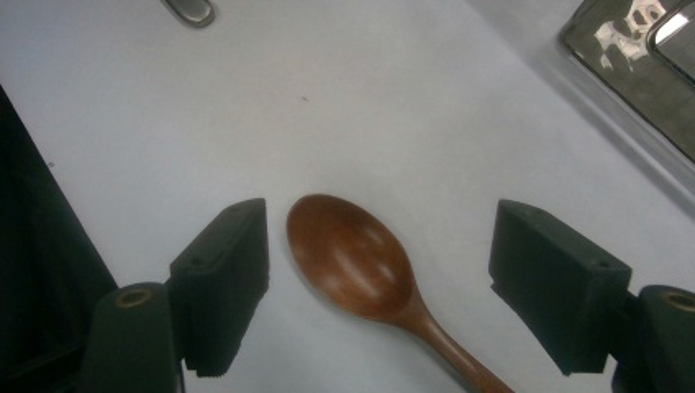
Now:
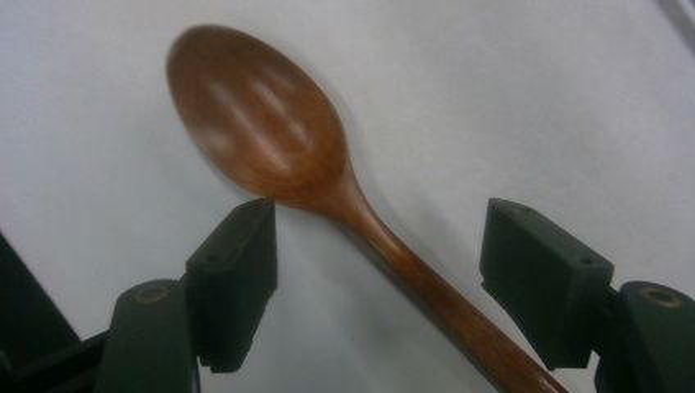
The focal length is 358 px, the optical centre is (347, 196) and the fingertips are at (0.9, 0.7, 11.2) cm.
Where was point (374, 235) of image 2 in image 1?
[439, 342]
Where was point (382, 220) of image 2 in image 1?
[443, 328]
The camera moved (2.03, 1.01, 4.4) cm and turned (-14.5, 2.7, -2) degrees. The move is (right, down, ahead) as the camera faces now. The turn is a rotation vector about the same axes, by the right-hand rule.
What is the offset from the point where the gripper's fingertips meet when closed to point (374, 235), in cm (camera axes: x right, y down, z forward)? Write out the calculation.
In image 1: (439, 342)
Lens distortion: small
Corrected for the turn = (439, 342) rotated by (14.5, -2.7, 2) degrees = (412, 246)
Shift in x = 412 − 374 = 38 px
Pixels from centre = 412 − 347 = 65 px
Depth = (focal length × move right − pixels from centre × move ahead) / shift = (358 × 2.03 − 65 × 4.4) / 38 = (726.74 − 286) / 38 = 440.74 / 38 = 11.6 cm
Right of the camera = (x − centre x) × depth / focal length = (374 − 347) × 11.6 / 358 = 0.9 cm
Down from the camera = (y − centre y) × depth / focal length = (235 − 196) × 11.6 / 358 = 1.3 cm
From the fingertips = (right, down, depth) − fingertips = (0.9, 1.3, 11.6) − (0.9, 0.7, 11.2) = (0.0, 0.6, 0.4) cm
Would closing now pinch that exact spot? yes
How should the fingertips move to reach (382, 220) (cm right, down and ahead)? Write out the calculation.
In image 1: (443, 328)
Lens distortion: small
Corrected for the turn = (443, 328) rotated by (14.5, -2.7, 2) degrees = (417, 234)
Shift in x = 417 − 382 = 35 px
Pixels from centre = 417 − 347 = 70 px
Depth = (focal length × move right − pixels from centre × move ahead) / shift = (358 × 2.03 − 70 × 4.4) / 35 = (726.74 − 308) / 35 = 418.74 / 35 = 12.0 cm
Right of the camera = (x − centre x) × depth / focal length = (382 − 347) × 12.0 / 358 = 1.2 cm
Down from the camera = (y − centre y) × depth / focal length = (220 − 196) × 12.0 / 358 = 0.8 cm
From the fingertips = (right, down, depth) − fingertips = (1.2, 0.8, 12.0) − (0.9, 0.7, 11.2) = (0.3, 0.1, 0.8) cm
Would closing now pinch that exact spot? maybe
